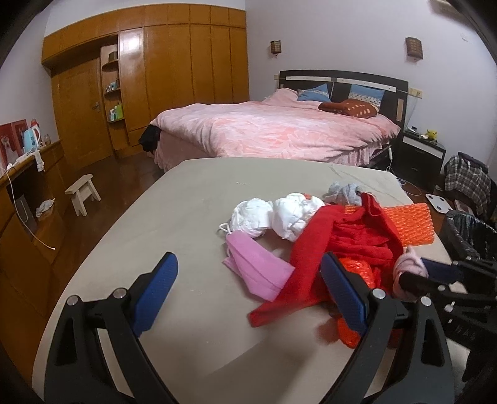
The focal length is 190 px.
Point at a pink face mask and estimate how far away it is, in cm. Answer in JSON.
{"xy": [258, 267], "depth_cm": 17.1}
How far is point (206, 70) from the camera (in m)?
2.609
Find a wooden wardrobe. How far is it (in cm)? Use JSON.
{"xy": [174, 71], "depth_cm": 230.4}
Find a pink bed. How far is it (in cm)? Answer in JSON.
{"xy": [273, 130], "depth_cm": 68.4}
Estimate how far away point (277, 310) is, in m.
0.146
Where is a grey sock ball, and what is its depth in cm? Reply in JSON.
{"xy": [345, 191], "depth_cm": 26.9}
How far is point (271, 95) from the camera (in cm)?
235.9
